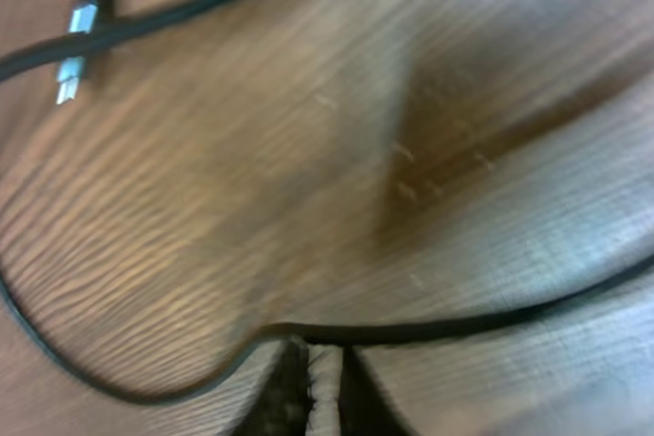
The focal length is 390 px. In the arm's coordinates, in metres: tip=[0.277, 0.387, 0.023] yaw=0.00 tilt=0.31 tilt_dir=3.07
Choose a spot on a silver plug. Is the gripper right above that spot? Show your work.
Silver plug: at (68, 90)
Where the gripper would land: (361, 287)
Gap right in the image ≈ -0.103 m
Gap up in the image ≈ 0.056 m
Image right, in the arm's axes = (cos(yaw), sin(yaw)) = (cos(0.00), sin(0.00)) = (1.000, 0.000)
Image up, in the arm's axes = (-sin(yaw), cos(yaw)) = (0.000, 1.000)
Move = gap right * image right + gap up * image up = -0.103 * (1.000, 0.000) + 0.056 * (0.000, 1.000) = (-0.103, 0.056) m
Goal = tip + move = (0.277, 0.387) + (-0.103, 0.056) = (0.174, 0.443) m
Distance to move = sqrt((-0.103)^2 + 0.056^2) = 0.117 m
Lined up (within 0.02 m)? 0.117 >= 0.02, so no
